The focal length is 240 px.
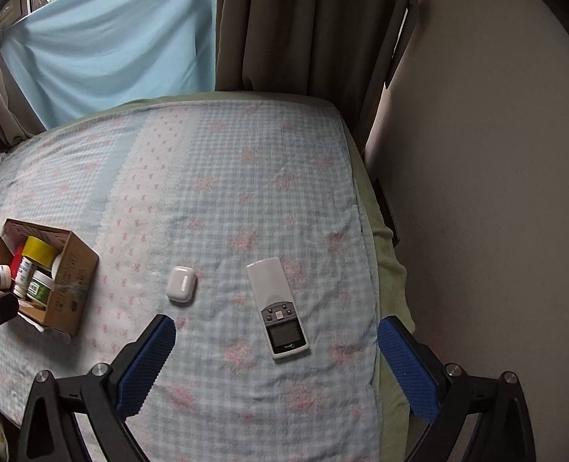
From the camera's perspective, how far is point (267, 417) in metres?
0.25

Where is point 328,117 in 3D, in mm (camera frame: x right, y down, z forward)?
(123, -316, 612)

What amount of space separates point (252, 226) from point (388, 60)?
0.61m

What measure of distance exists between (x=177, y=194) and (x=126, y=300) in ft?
0.66

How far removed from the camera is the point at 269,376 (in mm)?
274

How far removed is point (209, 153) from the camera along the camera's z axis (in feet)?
1.49

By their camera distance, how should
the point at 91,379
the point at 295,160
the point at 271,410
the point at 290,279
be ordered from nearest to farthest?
the point at 91,379 < the point at 271,410 < the point at 290,279 < the point at 295,160

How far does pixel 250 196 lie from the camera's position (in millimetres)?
421

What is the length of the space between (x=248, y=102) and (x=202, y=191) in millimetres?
318

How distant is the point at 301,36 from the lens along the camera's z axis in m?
0.49

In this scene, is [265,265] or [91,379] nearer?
[91,379]

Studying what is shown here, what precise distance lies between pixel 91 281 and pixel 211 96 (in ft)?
1.73

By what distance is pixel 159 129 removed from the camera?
18.29 inches

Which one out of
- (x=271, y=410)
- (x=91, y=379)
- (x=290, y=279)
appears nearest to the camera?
(x=91, y=379)

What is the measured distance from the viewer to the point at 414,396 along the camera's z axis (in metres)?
0.07

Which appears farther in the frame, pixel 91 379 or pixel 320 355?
pixel 320 355

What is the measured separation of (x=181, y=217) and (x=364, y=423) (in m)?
0.44

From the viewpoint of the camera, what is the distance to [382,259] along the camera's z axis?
0.41 m

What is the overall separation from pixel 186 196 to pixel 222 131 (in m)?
0.20

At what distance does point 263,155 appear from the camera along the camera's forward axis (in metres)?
0.48

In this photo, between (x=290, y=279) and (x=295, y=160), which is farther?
(x=295, y=160)

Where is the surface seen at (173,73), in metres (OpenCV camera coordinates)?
(-0.444, -0.655, 0.754)

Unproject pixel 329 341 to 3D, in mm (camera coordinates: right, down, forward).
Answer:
(67, 159, 320)
